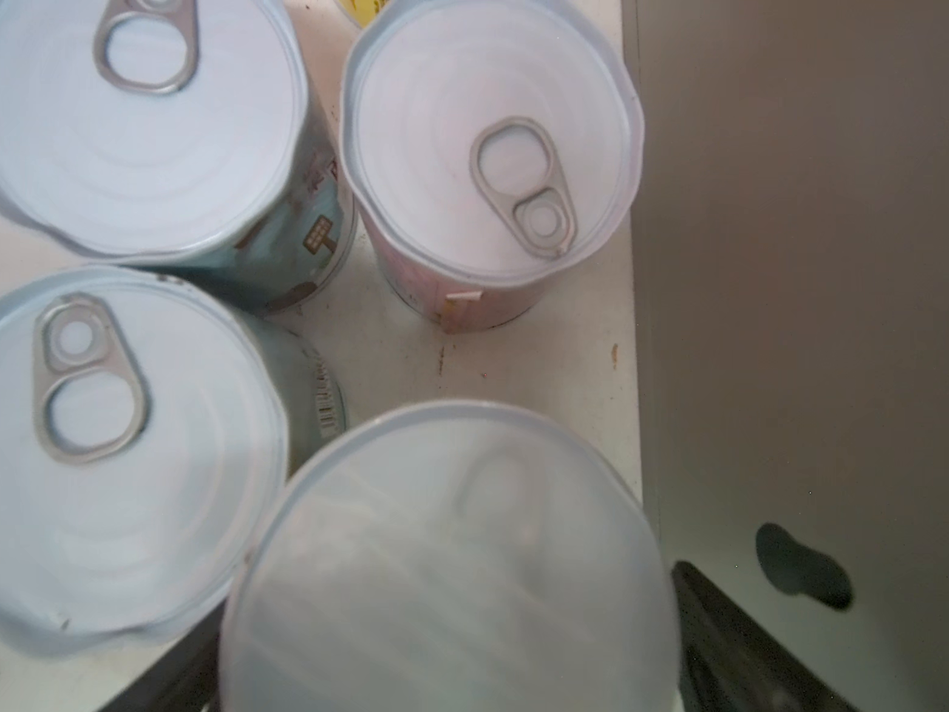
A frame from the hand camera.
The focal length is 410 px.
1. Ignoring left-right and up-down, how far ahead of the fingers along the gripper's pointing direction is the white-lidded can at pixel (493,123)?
5.2 centimeters
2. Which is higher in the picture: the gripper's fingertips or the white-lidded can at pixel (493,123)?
the white-lidded can at pixel (493,123)
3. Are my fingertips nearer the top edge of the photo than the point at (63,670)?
yes
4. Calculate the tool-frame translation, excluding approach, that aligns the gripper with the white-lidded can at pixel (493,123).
0.7 centimeters to the right, then 9.1 centimeters up
